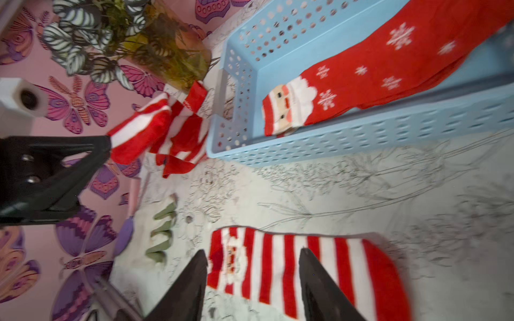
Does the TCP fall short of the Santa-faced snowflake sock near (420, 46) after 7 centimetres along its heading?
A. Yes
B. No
A
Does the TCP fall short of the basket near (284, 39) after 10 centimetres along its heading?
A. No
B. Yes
B
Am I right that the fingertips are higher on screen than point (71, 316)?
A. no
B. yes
B
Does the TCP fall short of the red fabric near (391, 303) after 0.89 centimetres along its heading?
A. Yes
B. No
A
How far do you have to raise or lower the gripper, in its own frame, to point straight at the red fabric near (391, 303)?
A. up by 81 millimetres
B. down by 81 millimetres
B
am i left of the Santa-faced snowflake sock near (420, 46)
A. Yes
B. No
A
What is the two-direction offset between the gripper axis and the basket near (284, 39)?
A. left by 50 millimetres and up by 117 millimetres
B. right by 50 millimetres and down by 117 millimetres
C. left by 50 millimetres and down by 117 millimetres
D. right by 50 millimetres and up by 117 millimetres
D
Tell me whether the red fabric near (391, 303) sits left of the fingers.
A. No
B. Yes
A
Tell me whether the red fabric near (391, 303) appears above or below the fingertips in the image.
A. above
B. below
B
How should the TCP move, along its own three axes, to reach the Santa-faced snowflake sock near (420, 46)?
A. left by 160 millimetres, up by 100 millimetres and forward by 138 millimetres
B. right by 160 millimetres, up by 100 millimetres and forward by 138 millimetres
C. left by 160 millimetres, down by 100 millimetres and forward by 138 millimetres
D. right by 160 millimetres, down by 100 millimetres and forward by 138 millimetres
B
